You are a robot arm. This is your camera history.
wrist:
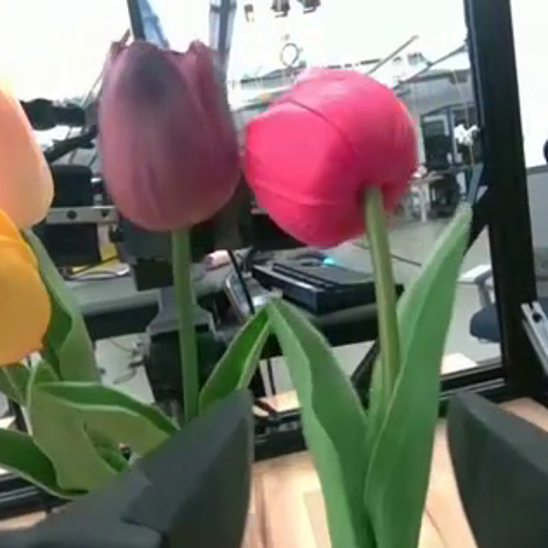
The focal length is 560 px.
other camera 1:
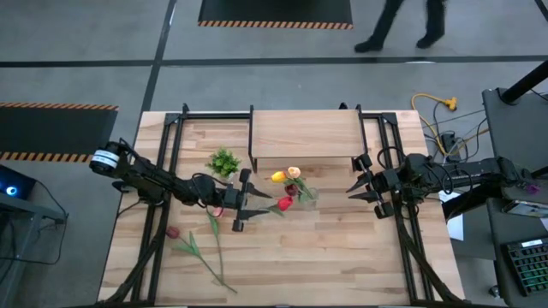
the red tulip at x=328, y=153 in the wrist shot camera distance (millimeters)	124
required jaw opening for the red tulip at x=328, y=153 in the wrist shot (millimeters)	41
